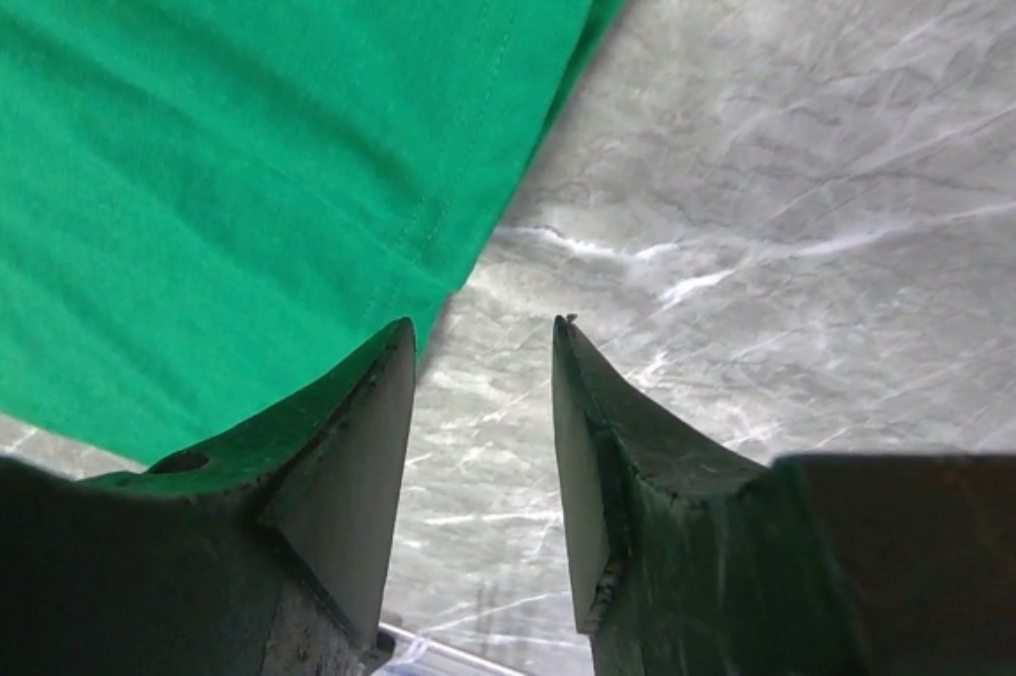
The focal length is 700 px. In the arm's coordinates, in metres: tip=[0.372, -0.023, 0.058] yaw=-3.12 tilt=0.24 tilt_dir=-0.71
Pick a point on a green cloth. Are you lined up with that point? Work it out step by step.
Green cloth: pixel (250, 76)
Spot straight below the gripper: (516, 210)
Error right in the picture ≈ -0.065 m
Error up in the picture ≈ 0.034 m
Picture right, in the arm's axes = (cos(yaw), sin(yaw)) = (cos(-3.12), sin(-3.12)) = (-1.000, -0.022)
Picture up, in the arm's axes = (-sin(yaw), cos(yaw)) = (0.022, -1.000)
Move = error right · picture right + error up · picture up = -0.065 · (-1.000, -0.022) + 0.034 · (0.022, -1.000) = (0.066, -0.033) m
Goal = tip + move = (0.372, -0.023) + (0.066, -0.033) = (0.438, -0.056) m
Distance to move = √(0.066² + (-0.033)²) = 0.074 m
Lined up (within 0.02 m)? 0.074 ≥ 0.02, so no
